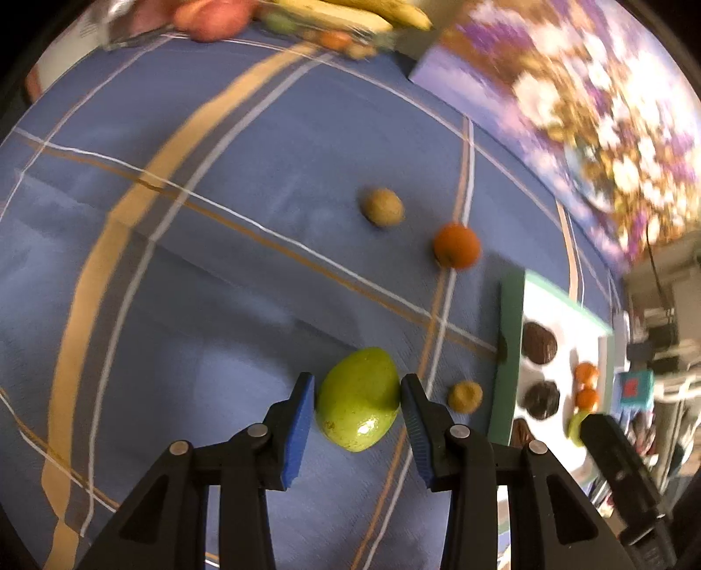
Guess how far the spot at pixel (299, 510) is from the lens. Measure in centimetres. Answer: approximately 12.7cm
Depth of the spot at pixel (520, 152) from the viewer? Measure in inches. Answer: approximately 11.3in
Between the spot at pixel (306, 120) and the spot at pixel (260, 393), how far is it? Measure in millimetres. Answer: approximately 205mm
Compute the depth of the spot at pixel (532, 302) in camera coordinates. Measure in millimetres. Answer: approximately 230mm
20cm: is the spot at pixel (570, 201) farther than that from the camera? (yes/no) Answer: yes
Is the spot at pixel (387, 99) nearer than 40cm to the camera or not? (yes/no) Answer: yes
